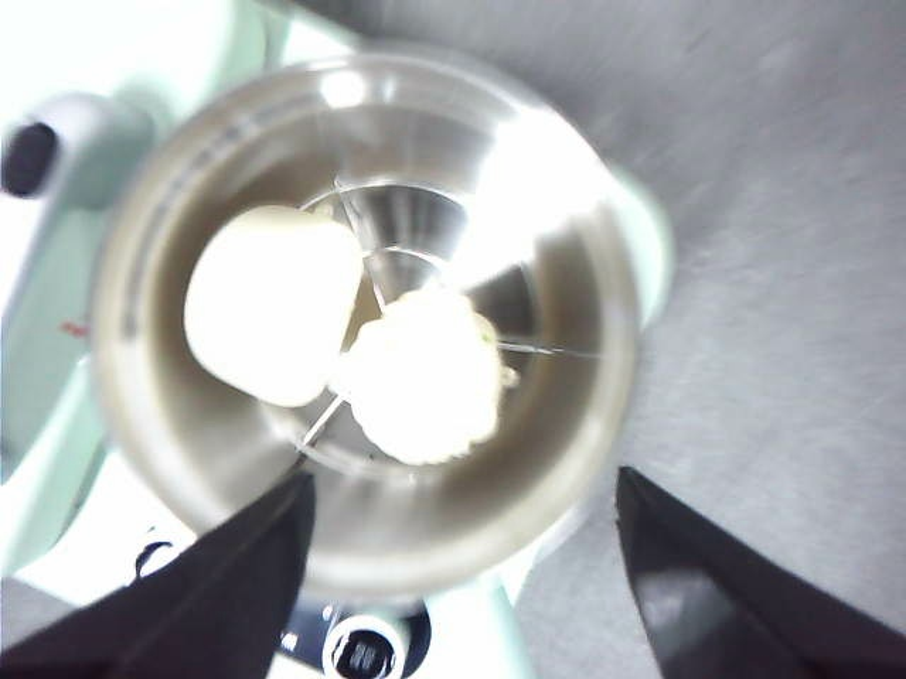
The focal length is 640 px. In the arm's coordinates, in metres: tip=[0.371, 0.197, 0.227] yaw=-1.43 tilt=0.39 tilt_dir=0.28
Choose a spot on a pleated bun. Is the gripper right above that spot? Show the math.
Pleated bun: at (421, 372)
Going straight down, the gripper lands at: (479, 434)
Error right in the picture ≈ -0.018 m
Error up in the picture ≈ 0.020 m
Picture right, in the arm's axes = (cos(yaw), sin(yaw)) = (cos(-1.43), sin(-1.43)) = (0.140, -0.990)
Picture up, in the arm's axes = (-sin(yaw), cos(yaw)) = (0.990, 0.140)
Move = error right × picture right + error up × picture up = -0.018 × (0.140, -0.990) + 0.020 × (0.990, 0.140) = (0.017, 0.021) m
Goal = tip + move = (0.371, 0.197) + (0.017, 0.021) = (0.388, 0.218) m
Length of the move = √(0.017² + 0.021²) = 0.027 m
Lined up (within 0.02 m)? 0.027 ≥ 0.02, so no
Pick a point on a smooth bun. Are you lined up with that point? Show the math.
Smooth bun: at (271, 303)
Going straight down, the gripper lands at: (479, 434)
Error right in the picture ≈ -0.061 m
Error up in the picture ≈ 0.040 m
Picture right, in the arm's axes = (cos(yaw), sin(yaw)) = (cos(-1.43), sin(-1.43)) = (0.140, -0.990)
Picture up, in the arm's axes = (-sin(yaw), cos(yaw)) = (0.990, 0.140)
Move = error right × picture right + error up × picture up = -0.061 × (0.140, -0.990) + 0.040 × (0.990, 0.140) = (0.031, 0.066) m
Goal = tip + move = (0.371, 0.197) + (0.031, 0.066) = (0.402, 0.263) m
Length of the move = √(0.031² + 0.066²) = 0.073 m
Lined up (within 0.02 m)? 0.073 ≥ 0.02, so no
